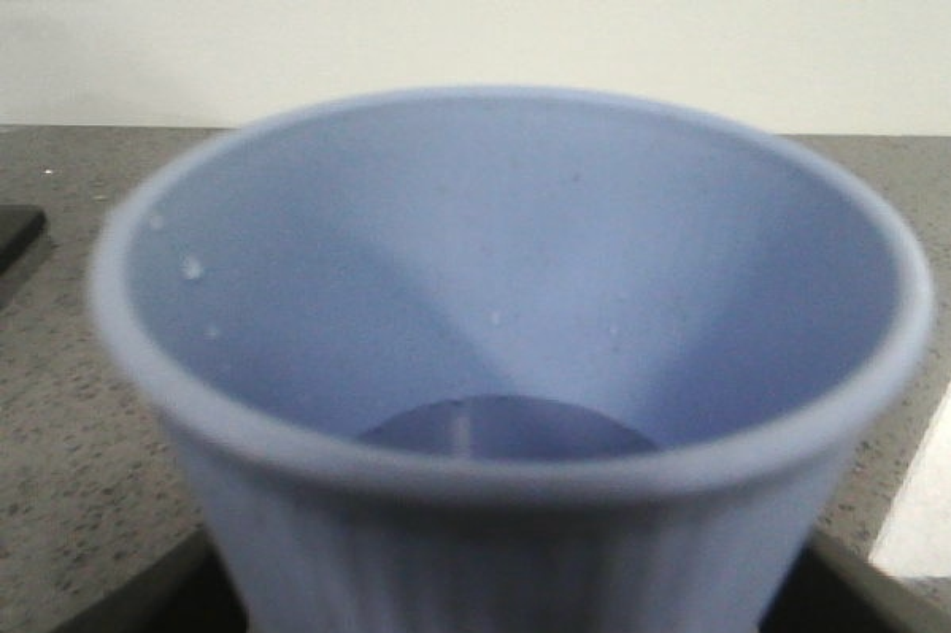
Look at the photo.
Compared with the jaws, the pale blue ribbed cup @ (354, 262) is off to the left.
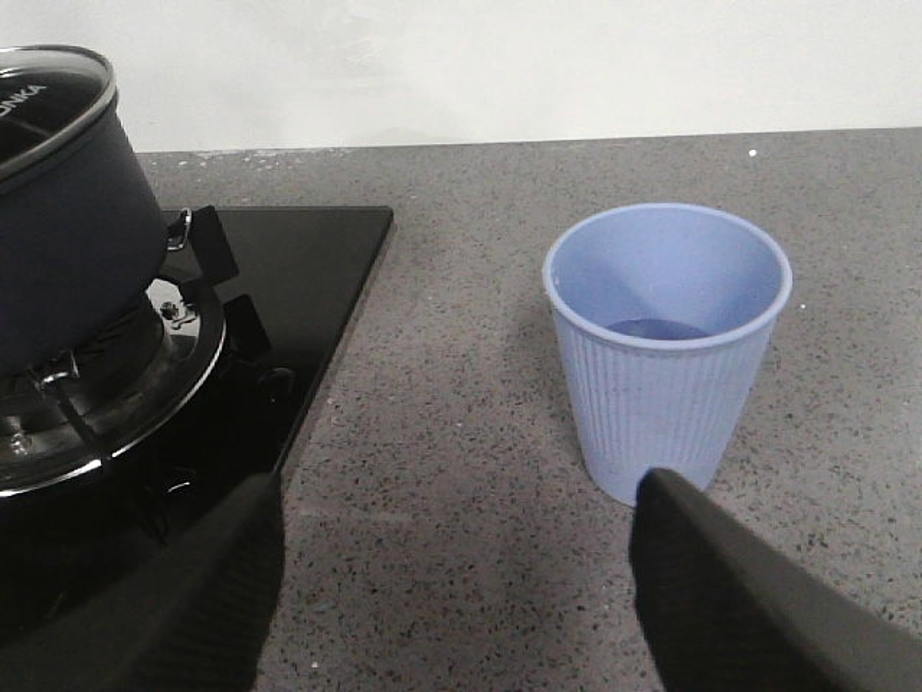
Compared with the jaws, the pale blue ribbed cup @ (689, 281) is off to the right.
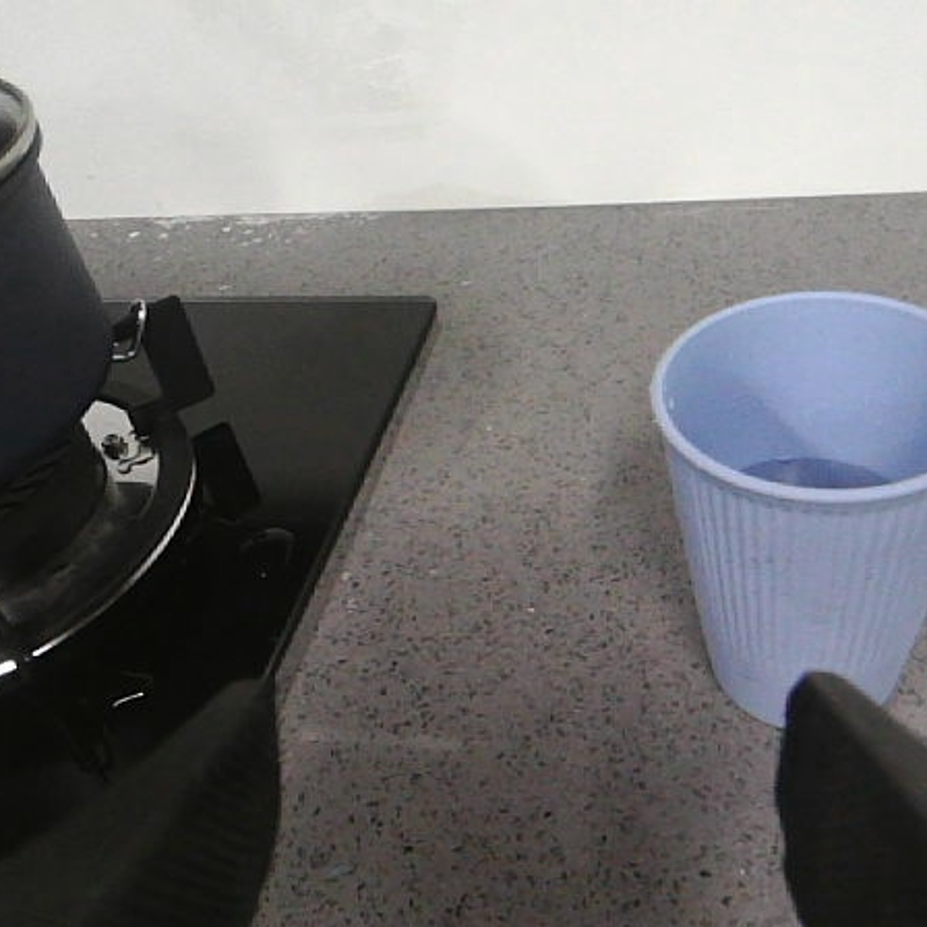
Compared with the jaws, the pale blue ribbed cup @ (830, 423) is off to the right.
